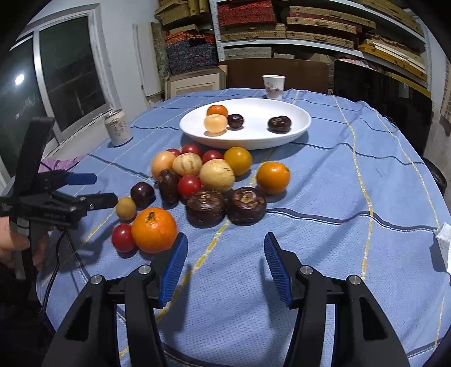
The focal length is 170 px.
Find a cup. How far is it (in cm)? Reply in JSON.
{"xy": [274, 83], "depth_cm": 46.0}
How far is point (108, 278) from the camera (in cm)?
13.2
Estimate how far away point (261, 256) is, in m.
0.144
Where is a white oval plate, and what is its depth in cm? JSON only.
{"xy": [271, 108], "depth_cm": 37.7}
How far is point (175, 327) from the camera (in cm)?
10.1
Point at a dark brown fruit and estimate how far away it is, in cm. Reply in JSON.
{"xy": [246, 205], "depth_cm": 16.7}
